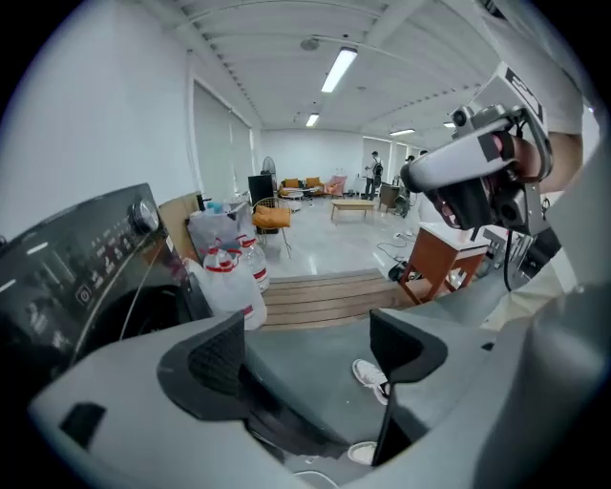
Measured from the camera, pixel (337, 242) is 2.40 metres away.
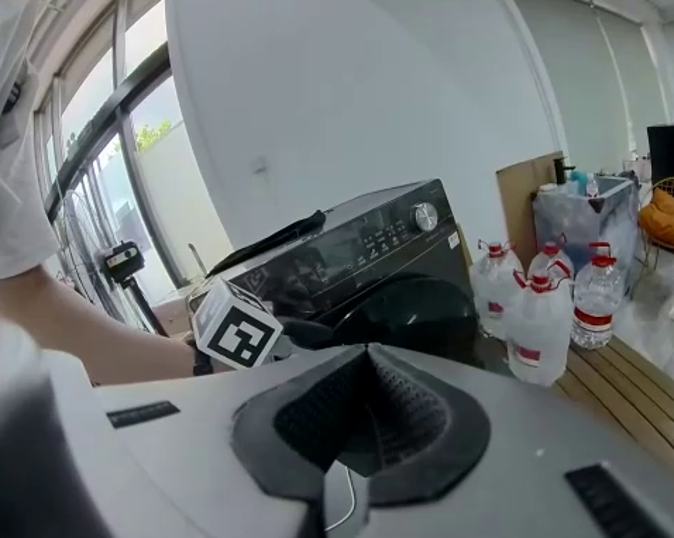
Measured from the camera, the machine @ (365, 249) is 0.40 metres away.
